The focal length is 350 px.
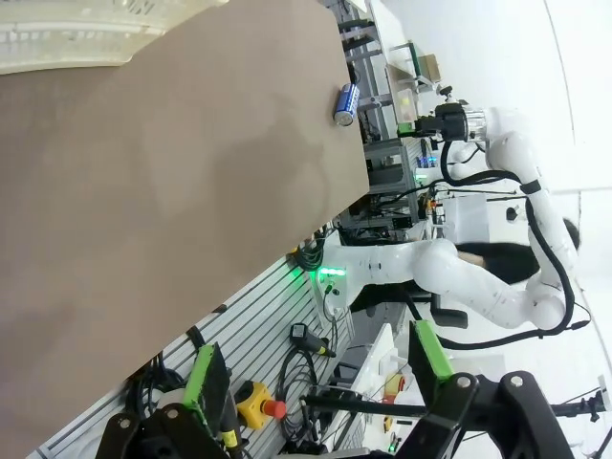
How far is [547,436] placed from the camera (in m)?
0.068

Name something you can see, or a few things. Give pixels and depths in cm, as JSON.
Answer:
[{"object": "basket", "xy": [87, 43], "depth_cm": 24.3}]

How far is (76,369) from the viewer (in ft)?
0.907

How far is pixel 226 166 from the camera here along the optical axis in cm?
50.7

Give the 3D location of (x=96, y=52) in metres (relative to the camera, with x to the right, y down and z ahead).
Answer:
(-0.214, -0.186, 0.272)

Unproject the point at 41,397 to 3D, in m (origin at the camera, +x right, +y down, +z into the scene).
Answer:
(-0.254, 0.155, 0.235)

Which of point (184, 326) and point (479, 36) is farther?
point (479, 36)

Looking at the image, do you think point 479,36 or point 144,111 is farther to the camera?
point 479,36

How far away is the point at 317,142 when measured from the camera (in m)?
0.779

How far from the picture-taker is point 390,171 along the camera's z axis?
2842 mm

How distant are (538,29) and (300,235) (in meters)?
4.168

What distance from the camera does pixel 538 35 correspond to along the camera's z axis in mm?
2868

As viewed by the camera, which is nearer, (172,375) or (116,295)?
(116,295)

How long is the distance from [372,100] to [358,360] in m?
1.991

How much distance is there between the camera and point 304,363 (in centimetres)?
93.4

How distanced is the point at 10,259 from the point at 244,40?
1.685ft

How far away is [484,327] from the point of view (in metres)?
3.463

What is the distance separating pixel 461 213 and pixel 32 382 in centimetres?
297.9
